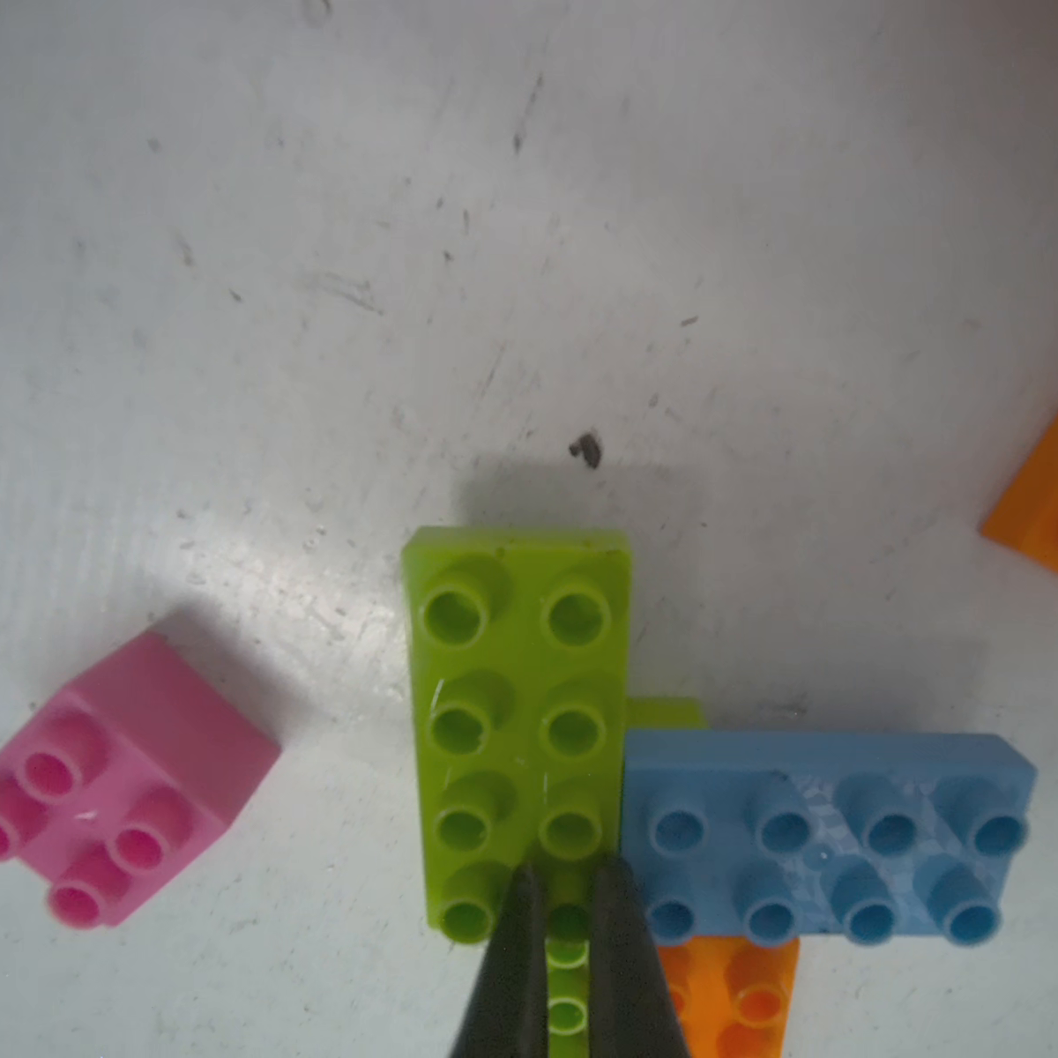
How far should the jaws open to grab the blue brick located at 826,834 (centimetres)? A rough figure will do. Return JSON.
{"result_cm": 3}
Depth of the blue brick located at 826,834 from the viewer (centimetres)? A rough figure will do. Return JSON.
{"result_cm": 9}
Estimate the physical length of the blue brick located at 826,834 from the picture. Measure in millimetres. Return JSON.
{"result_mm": 61}
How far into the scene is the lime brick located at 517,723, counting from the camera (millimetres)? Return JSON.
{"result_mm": 82}
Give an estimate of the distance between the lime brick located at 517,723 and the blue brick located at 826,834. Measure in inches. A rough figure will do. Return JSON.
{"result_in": 2}
